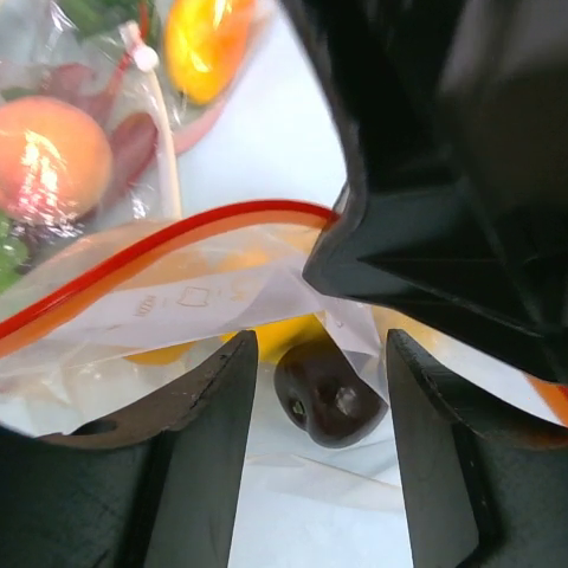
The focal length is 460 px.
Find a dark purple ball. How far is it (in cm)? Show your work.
Pixel: (328, 397)
Edge pixels: (286, 351), (361, 438)
Apparent size = √((361 - 286)² + (438 - 351)²) = 115 px
Physical size ≈ 6.9 cm
Depth = focal length · physical size / apparent size = 460 · 6.9 / 115 = 27.6 cm
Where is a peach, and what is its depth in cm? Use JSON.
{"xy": [45, 155], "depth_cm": 27.0}
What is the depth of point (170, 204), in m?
0.337
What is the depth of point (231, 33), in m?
0.353
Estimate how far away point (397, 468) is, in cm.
30.4
